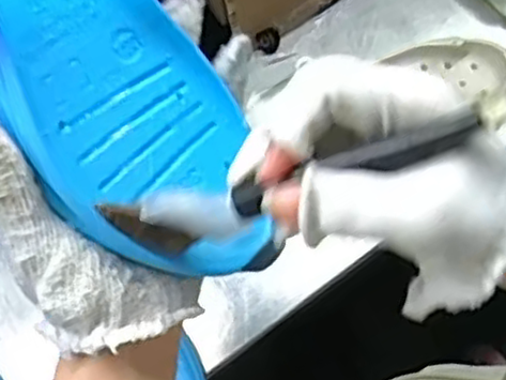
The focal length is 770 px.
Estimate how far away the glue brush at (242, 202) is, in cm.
29.5
